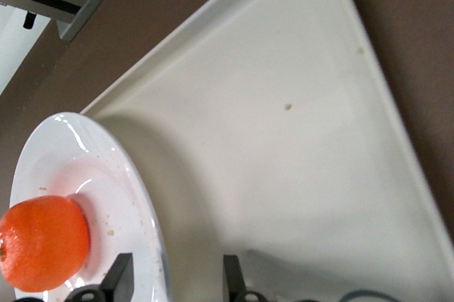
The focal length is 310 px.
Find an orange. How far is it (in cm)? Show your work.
Pixel: (42, 239)
Opposite edges: (34, 198), (51, 288)
Size in pixels = √((51 − 34)² + (288 − 198)²) = 92 px
True size ≈ 6.8 cm
Depth = focal length × true size ÷ size in pixels = 310 × 6.8 ÷ 92 = 22.9 cm
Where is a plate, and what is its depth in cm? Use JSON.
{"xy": [71, 158], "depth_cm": 24.0}
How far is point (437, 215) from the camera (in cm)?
11.0
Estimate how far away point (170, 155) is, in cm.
20.1
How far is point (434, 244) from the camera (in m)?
0.111
